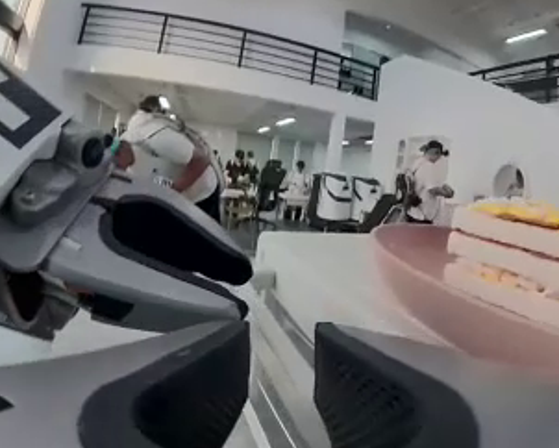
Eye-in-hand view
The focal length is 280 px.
1. which of the spot at pixel <472, 99> and the spot at pixel <141, 32> does the camera see from farther away
Format: JSON
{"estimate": "spot at pixel <141, 32>"}
2. At what distance from the camera does the spot at pixel <304, 74> appear in centimetres? Format: JSON
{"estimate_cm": 468}
3. What is the distance between the camera and the spot at pixel <145, 32> in centimetres? Format: JSON
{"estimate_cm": 377}
4. If I'm looking through this camera, how far away is the spot at pixel <521, 149> in centimetres? Format: JSON
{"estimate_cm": 258}
5. The spot at pixel <258, 2> farther than the spot at pixel <54, 19> by in centimetres? Format: JSON
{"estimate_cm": 132}
6. How far off is the spot at pixel <141, 32> from the spot at pixel <304, 74> in centimetres? Format: JSON
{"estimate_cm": 300}
